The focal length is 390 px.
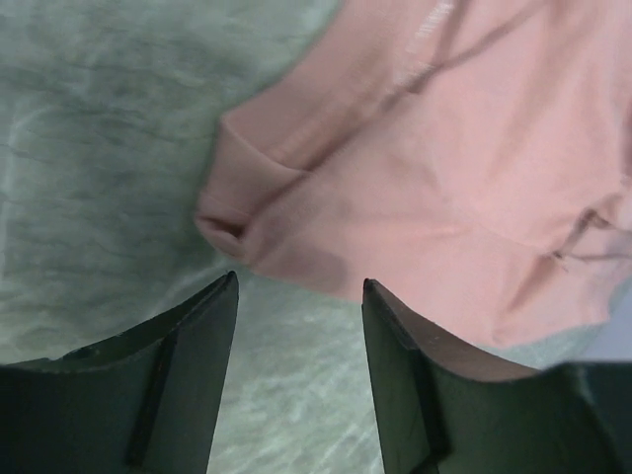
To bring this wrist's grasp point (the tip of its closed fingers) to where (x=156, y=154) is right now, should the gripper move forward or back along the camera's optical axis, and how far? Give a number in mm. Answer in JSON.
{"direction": "back", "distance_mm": 25}

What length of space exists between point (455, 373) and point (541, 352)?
544 millimetres

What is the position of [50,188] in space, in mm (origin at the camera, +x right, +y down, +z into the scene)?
(-77, -15, 112)

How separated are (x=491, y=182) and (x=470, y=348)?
0.174 m

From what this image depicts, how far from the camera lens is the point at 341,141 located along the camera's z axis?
0.159m

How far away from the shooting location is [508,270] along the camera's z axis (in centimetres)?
30.7

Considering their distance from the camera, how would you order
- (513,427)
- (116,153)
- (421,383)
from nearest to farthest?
(513,427) → (421,383) → (116,153)

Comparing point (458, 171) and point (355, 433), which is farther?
point (355, 433)

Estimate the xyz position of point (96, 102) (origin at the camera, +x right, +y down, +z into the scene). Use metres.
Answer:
(-0.062, -0.039, 0.109)

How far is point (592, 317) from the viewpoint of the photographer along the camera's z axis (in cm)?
56.6

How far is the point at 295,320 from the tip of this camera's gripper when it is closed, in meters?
0.056

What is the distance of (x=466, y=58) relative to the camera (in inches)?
6.69

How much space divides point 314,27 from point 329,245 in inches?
3.51

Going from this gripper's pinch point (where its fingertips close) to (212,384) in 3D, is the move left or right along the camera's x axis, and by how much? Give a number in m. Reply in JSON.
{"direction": "left", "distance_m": 0.025}

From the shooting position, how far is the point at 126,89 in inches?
4.39

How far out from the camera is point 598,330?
2.160 feet

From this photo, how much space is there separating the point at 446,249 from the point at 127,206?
18.6 centimetres

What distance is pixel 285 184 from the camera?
0.152m

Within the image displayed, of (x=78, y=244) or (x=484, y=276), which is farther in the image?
(x=484, y=276)

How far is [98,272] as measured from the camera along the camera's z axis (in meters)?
0.131

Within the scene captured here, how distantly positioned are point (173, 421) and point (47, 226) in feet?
0.242

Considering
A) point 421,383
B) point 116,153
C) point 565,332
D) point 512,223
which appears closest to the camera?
point 421,383

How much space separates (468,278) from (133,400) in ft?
0.835

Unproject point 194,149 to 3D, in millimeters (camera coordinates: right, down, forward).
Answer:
(-41, -30, 131)

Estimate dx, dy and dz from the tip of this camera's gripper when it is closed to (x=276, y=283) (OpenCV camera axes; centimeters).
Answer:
(-1.2, 0.3, 3.1)

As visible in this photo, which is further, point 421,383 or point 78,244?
point 78,244

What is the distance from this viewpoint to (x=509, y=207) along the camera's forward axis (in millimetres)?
256
